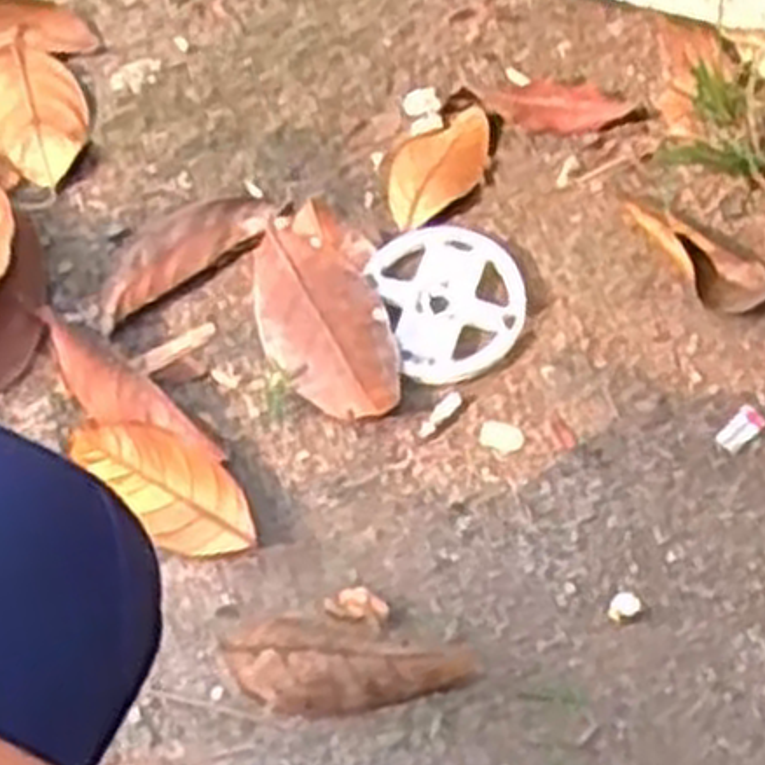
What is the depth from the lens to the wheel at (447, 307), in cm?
81.3
